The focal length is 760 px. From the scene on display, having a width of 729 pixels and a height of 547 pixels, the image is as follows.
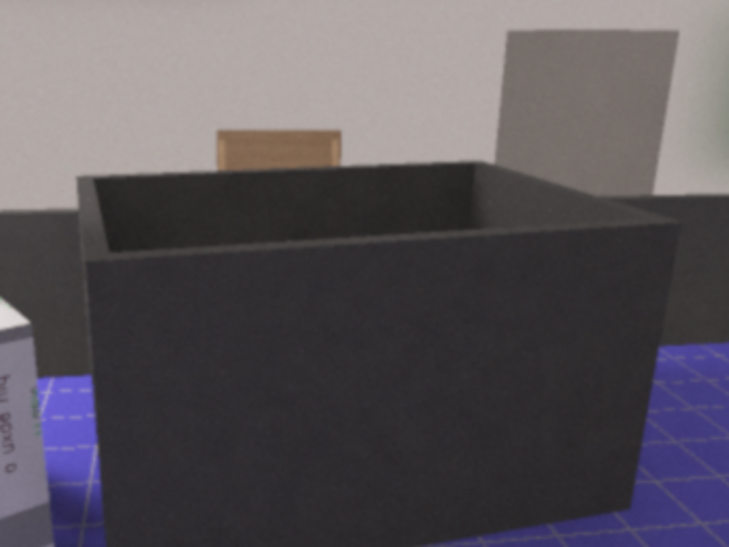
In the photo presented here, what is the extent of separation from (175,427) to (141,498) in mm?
49

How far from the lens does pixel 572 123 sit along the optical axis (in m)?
2.629

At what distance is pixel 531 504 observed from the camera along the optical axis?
556 millimetres

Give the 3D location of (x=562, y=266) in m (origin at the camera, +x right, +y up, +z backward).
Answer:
(0.125, 0.004, -0.503)

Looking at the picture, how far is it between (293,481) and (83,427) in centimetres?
26.9

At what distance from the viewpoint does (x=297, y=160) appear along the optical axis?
8.440 feet

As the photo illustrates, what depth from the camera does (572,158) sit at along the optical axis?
8.647 ft

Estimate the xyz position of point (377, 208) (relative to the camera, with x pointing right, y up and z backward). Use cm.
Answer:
(1.2, 6.1, -71.7)

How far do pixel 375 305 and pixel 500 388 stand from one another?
0.369ft

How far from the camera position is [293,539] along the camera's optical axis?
491 mm

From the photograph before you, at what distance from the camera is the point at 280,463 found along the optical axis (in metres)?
0.471

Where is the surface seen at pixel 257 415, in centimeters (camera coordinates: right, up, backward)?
(-6.4, -8.6, -45.5)

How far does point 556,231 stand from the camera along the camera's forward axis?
0.493 m

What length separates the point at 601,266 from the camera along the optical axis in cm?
51.4

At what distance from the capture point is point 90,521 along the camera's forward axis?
529mm
